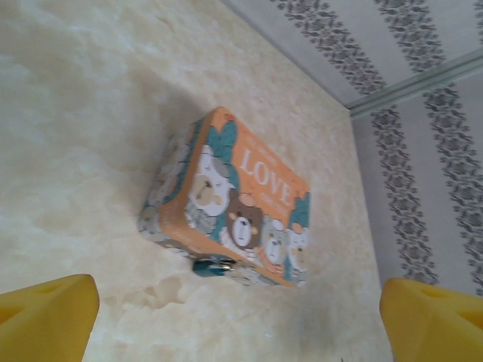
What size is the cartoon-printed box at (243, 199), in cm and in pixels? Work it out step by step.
Physical size ≈ 18.2 cm
Opposite edges: (162, 162), (308, 230)
Size in pixels = √((308 − 162)² + (230 − 162)²) = 161 px
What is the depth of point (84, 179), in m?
0.24
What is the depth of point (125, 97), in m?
0.29
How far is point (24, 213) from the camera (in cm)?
20.8
